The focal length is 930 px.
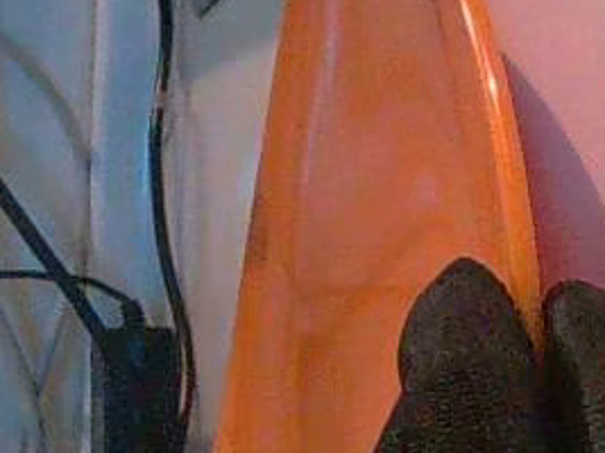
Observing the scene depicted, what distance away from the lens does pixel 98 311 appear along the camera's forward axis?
0.486 m

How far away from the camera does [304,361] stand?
246mm

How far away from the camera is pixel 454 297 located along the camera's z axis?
0.093m

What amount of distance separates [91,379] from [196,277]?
0.093 m

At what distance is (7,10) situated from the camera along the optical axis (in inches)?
19.40

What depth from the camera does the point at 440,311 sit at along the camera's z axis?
0.294 feet

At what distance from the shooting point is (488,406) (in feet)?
0.229

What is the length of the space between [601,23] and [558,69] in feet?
0.041

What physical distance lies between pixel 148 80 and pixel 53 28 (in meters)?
0.054

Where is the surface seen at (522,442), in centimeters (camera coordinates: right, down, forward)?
(1.6, 1.6, 6.7)

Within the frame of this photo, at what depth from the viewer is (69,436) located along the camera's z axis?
1.602ft

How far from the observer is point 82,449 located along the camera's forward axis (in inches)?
19.32

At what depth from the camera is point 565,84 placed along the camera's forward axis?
5.96 inches

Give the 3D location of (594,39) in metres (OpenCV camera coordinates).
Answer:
(0.047, -0.030, 0.144)

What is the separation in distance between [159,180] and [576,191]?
339mm

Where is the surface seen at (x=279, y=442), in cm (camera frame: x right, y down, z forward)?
(-0.6, 6.1, 26.2)

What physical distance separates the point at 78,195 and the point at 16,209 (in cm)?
8.0
